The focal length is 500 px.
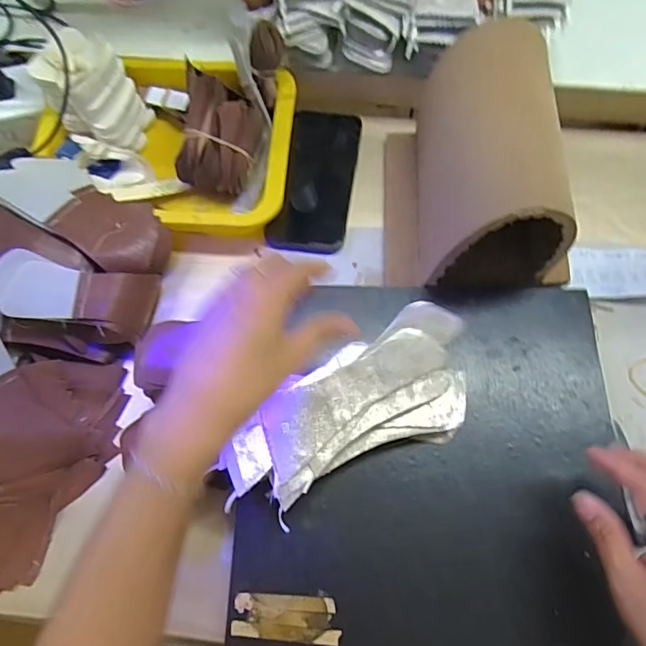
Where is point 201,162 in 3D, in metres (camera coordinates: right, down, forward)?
(-0.116, -0.148, 0.492)

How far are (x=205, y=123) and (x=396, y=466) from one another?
357mm

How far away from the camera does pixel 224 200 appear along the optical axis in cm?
52.3

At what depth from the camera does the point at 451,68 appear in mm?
479

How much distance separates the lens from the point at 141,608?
272 mm

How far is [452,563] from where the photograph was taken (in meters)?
0.382

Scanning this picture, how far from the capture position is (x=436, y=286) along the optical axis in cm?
46.6

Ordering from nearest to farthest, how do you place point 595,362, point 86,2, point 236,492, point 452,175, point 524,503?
point 236,492 < point 524,503 < point 595,362 < point 452,175 < point 86,2

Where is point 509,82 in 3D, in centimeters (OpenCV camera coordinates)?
(15.1, -19.1, 44.3)

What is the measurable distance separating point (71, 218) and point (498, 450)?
0.423 metres

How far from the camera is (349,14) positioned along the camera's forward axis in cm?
51.1

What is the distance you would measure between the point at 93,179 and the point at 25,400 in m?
0.223

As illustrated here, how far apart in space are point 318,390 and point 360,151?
0.281 m

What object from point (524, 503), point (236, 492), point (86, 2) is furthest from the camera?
point (86, 2)

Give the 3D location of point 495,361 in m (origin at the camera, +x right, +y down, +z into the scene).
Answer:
(0.148, 0.037, 0.438)

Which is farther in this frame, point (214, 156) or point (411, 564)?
point (214, 156)

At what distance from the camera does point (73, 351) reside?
44.7 cm

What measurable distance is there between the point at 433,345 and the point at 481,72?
0.240 meters

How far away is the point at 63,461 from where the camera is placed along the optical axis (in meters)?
0.412

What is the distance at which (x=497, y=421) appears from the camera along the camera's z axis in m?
0.417

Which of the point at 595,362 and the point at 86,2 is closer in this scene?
the point at 595,362

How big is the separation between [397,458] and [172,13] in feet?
1.854
